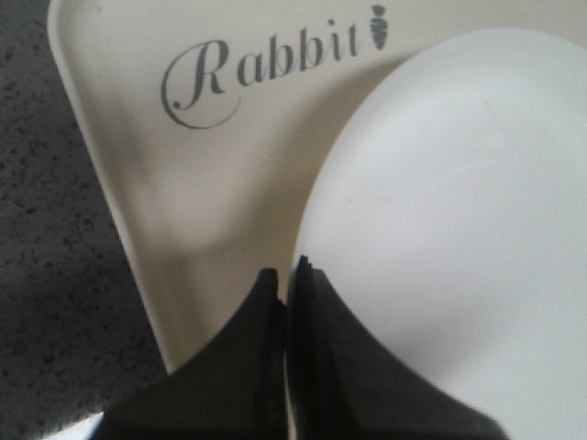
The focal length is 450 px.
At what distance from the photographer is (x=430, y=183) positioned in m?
0.18

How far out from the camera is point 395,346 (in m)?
0.17

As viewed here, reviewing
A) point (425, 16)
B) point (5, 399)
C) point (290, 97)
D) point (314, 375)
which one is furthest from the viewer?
point (425, 16)

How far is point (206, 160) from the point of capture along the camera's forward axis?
163 millimetres

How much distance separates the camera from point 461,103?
0.18 metres

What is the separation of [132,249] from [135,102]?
5.4 centimetres

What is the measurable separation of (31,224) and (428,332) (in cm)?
14.7

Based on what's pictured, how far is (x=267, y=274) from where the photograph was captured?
0.12m

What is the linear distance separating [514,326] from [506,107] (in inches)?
3.53

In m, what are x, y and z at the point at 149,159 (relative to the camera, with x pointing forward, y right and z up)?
(0.160, -0.051, 0.014)

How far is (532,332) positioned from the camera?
0.610 feet

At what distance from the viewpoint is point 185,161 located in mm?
162

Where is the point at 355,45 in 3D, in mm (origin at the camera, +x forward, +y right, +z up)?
(182, 25, 62)

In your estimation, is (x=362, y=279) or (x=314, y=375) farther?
(x=362, y=279)

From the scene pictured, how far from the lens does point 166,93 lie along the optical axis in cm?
16.5

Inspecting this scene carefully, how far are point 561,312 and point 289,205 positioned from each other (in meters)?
0.12

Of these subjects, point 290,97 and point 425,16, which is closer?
point 290,97

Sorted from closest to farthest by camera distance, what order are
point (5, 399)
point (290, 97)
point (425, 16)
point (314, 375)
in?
1. point (314, 375)
2. point (5, 399)
3. point (290, 97)
4. point (425, 16)

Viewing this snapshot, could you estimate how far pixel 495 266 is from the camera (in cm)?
18.5

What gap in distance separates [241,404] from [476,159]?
0.507 feet

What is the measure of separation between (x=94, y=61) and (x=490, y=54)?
14.6 centimetres

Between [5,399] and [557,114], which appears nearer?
[5,399]

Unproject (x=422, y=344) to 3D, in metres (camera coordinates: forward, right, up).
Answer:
(0.172, 0.049, -0.055)
